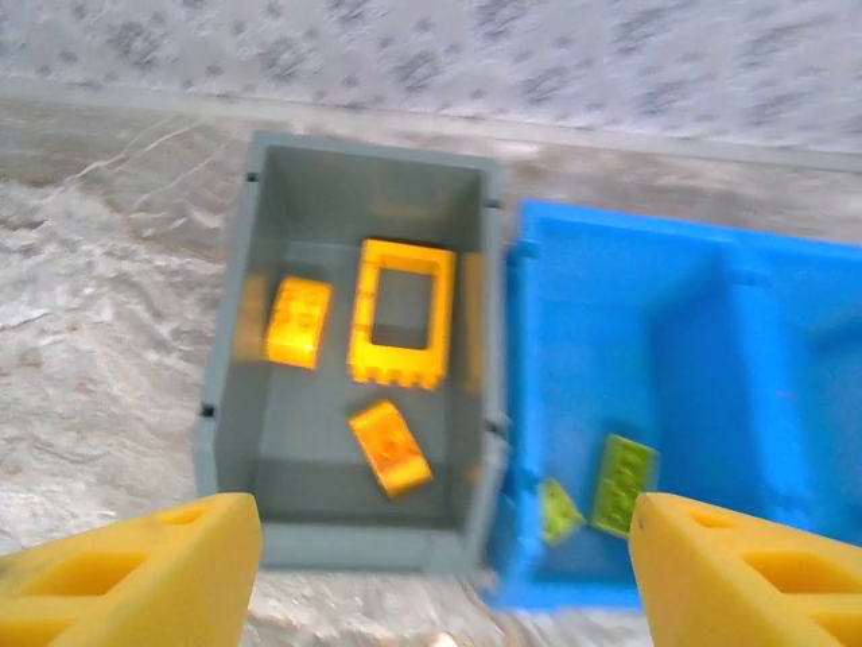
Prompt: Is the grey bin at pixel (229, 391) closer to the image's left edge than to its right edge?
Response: yes

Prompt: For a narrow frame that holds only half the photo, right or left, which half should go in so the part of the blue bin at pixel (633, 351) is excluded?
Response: left

